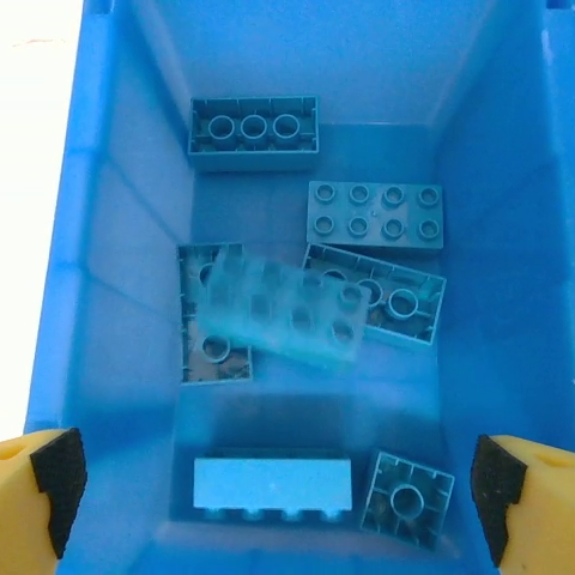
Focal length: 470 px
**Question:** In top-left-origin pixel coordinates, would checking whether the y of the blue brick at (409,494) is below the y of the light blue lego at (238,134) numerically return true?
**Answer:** no

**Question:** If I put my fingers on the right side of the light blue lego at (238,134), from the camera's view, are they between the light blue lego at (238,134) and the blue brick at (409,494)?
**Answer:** yes

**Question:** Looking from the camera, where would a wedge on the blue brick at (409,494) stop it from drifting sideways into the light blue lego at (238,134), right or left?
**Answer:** left

